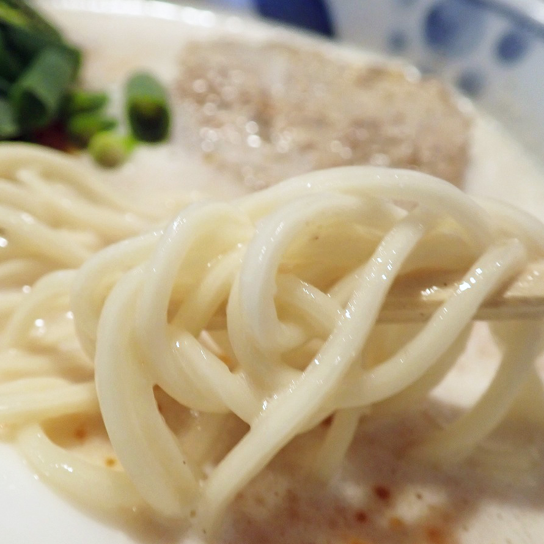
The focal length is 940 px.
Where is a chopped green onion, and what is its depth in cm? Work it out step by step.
Position in the image: (43, 87)
Opposite edges: (22, 124), (63, 51)
Size in the image = √((63 - 22)² + (124 - 51)²) = 84 px
Physical size ≈ 1.6 cm
Depth = focal length × physical size / size in the image = 940 × 1.6 / 84 = 17.9 cm
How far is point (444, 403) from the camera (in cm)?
14.4
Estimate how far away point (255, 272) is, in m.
0.120
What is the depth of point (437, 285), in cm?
12.5
